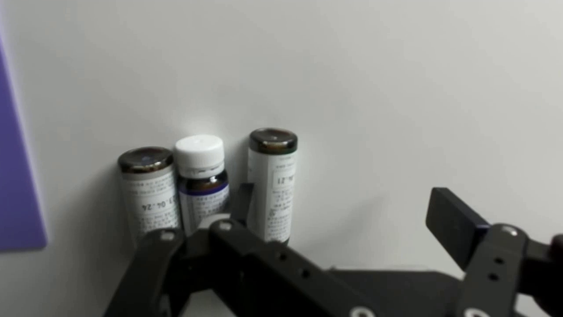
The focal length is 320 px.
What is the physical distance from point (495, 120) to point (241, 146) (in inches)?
6.04

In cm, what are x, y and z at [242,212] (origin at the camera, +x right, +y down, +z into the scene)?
(-1.6, 2.1, 12.8)

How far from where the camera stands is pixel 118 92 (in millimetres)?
143

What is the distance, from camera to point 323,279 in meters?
0.082

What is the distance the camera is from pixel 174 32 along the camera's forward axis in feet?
0.455

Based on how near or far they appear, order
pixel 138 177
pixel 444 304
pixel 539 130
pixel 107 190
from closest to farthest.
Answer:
pixel 444 304
pixel 138 177
pixel 107 190
pixel 539 130

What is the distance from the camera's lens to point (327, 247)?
0.672 feet

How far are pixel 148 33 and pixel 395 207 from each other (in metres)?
0.167

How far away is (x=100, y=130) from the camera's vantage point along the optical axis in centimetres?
14.7

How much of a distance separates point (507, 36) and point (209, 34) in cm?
15.8

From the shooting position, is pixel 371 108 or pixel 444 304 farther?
pixel 371 108

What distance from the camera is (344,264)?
0.214m

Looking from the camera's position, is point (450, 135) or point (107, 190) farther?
point (450, 135)

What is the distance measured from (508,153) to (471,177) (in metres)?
0.028

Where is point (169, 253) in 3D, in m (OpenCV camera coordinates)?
(-0.035, 0.028, 0.099)

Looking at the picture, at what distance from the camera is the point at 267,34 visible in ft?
0.483

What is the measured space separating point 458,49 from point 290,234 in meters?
0.139

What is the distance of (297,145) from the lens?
0.159 meters

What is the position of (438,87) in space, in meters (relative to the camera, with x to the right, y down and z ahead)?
(0.085, -0.040, 0.178)

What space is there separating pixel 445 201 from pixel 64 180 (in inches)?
6.92

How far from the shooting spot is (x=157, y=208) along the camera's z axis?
0.145 metres

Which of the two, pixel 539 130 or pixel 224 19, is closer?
pixel 224 19

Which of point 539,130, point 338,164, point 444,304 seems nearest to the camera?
point 444,304
